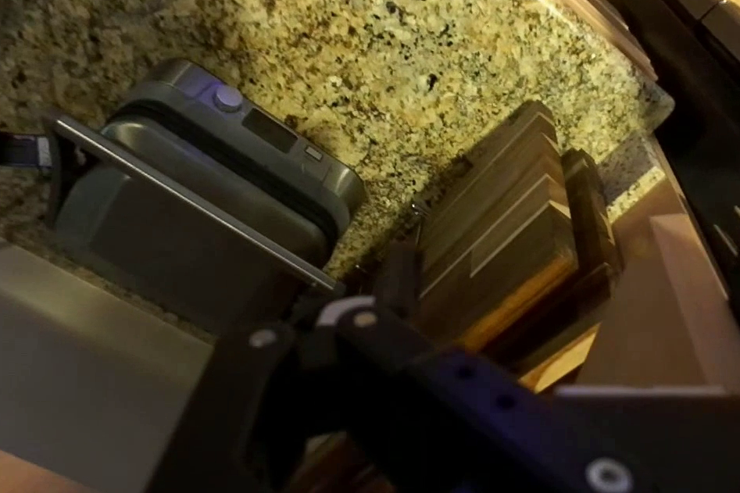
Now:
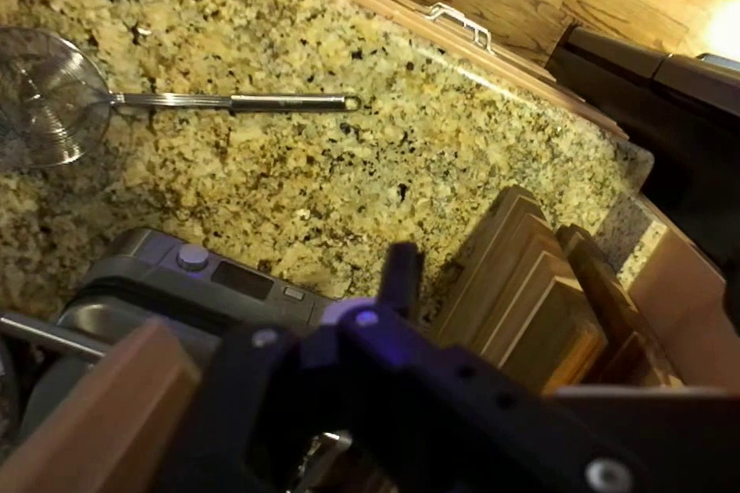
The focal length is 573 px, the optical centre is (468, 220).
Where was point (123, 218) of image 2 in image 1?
[168, 45]
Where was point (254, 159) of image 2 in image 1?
[299, 18]
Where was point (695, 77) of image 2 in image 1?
[739, 32]
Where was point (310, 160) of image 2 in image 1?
[352, 31]
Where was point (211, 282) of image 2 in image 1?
[241, 126]
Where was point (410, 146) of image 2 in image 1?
[448, 40]
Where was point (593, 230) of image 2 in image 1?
[598, 160]
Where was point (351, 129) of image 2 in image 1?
[396, 9]
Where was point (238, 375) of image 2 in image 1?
on the gripper
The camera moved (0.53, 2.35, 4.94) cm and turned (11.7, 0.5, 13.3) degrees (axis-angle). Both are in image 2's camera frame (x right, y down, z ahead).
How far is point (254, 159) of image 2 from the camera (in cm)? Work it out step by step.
Same point in image 1: (299, 18)
Lens distortion: small
Without the rotation = (299, 18) rotated by (-11.7, -0.5, -13.3) degrees = (274, 183)
Parallax in y = 183 - 159 = 24 px
Pixels from centre = 183 - 220 = -37 px
Depth = (focal length * move down - pixels from centre * move ahead) / parallax = (573 * 2.35 - (-37) * 4.94) / 24 = (1346.55 - (-182.78)) / 24 = 1529.33 / 24 = 63.7 cm
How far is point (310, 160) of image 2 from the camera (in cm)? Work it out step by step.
Same point in image 1: (352, 31)
Lens distortion: small
Without the rotation = (352, 31) rotated by (-11.7, -0.5, -13.3) degrees = (326, 183)
Parallax in y = 183 - 160 = 23 px
Pixels from centre = 183 - 220 = -37 px
Depth = (focal length * move down - pixels from centre * move ahead) / parallax = (573 * 2.35 - (-37) * 4.94) / 23 = (1346.55 - (-182.78)) / 23 = 1529.33 / 23 = 66.5 cm
